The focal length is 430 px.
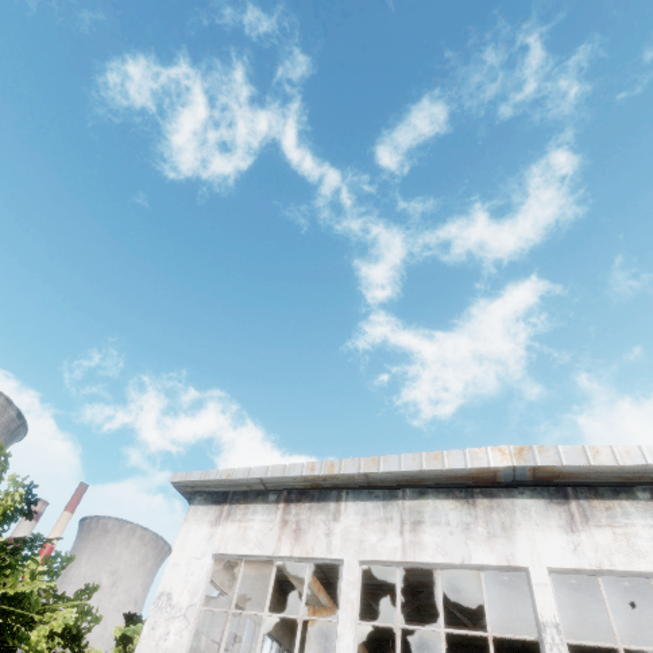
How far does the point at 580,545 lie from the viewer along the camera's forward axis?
30.5ft

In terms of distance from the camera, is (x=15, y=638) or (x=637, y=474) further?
(x=15, y=638)

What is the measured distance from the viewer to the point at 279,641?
16381mm

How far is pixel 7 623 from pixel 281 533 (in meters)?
9.94

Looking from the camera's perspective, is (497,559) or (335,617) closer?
(497,559)

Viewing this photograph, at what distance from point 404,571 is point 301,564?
16.4 feet

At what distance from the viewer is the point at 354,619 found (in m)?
9.18

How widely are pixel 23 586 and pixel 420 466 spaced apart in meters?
14.5

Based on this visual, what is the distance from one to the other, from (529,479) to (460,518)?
6.51ft

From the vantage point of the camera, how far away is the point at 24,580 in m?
13.9

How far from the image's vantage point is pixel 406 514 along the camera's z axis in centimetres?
1075

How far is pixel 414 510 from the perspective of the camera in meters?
10.8

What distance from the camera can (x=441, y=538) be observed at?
1007 cm

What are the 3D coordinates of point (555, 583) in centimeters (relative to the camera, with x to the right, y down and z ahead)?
(756, 868, 1417)

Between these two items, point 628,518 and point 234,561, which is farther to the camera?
point 234,561

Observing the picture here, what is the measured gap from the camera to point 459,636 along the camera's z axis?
1890 centimetres

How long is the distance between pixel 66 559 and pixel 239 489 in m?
10.5

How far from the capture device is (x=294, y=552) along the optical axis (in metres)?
10.7

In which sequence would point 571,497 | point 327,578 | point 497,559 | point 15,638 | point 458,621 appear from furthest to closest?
point 458,621 → point 327,578 → point 15,638 → point 571,497 → point 497,559

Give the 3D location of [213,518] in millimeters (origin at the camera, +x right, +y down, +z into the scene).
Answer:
(-3325, 5733, 12030)

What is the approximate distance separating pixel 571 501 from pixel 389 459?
13.9ft

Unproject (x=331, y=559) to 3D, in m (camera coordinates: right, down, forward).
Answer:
(0.10, 5.91, 10.37)

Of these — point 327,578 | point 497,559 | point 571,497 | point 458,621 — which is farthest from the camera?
point 458,621
